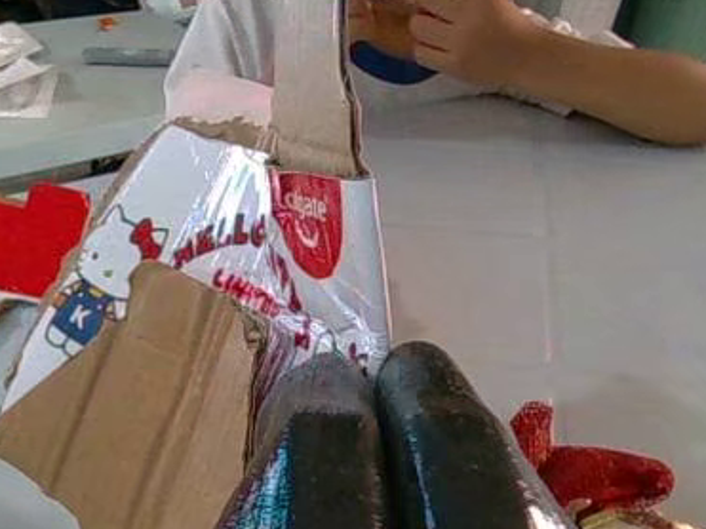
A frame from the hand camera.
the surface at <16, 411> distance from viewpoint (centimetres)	16.4
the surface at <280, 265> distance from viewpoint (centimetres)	14.8
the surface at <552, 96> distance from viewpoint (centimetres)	54.3
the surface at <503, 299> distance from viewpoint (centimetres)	35.1
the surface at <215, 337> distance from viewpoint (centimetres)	15.1
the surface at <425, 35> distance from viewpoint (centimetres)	54.1
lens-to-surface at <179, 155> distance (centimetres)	17.6
